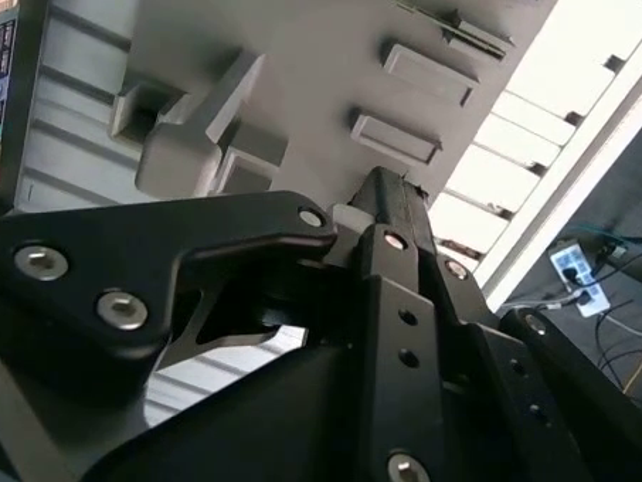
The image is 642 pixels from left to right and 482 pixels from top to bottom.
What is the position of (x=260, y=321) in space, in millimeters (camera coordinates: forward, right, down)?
(113, -12, 16)

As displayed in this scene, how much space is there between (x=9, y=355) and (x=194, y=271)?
0.030 m

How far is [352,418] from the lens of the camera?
7.4 cm

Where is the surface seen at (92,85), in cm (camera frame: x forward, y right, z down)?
(36.7, -14.7, -10.0)

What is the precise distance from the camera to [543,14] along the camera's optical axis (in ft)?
1.019

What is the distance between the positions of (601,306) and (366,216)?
1.470m

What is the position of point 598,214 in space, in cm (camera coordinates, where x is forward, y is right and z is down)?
(130.0, 66.2, -6.3)

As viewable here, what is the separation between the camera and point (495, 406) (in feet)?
0.284

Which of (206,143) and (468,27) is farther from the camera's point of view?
(468,27)

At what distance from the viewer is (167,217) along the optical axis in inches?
3.81

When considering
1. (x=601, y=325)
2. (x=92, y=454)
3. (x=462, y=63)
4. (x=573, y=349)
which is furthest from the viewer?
(x=601, y=325)

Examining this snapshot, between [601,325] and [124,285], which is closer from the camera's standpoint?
[124,285]

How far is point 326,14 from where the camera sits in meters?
0.323

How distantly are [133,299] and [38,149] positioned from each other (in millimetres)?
368

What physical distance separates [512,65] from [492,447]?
0.965 feet

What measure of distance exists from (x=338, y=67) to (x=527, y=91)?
0.120 m

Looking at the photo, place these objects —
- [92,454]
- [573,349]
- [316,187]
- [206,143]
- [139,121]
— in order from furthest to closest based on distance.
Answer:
1. [316,187]
2. [139,121]
3. [206,143]
4. [573,349]
5. [92,454]

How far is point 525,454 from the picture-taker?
2.99 inches

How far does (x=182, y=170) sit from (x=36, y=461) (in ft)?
0.561

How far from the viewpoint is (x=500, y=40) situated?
0.996 ft

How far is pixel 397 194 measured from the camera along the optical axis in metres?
0.157

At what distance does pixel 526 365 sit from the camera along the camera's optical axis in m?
0.097

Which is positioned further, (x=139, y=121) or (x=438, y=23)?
(x=139, y=121)
